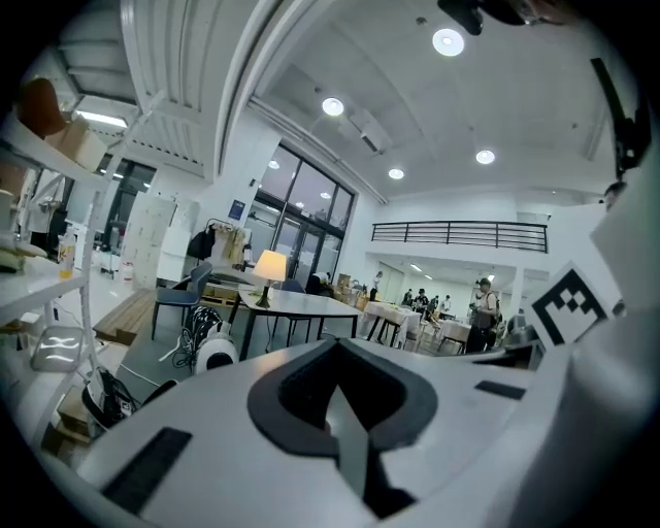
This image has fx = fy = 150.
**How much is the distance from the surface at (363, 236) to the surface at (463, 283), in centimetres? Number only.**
472.3

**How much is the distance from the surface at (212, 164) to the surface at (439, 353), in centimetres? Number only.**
583.8

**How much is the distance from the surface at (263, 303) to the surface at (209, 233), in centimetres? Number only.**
298.2

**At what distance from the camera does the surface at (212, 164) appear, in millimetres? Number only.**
2115

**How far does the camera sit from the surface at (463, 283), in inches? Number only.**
214.6

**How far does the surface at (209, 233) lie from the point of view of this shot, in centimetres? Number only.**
278.5

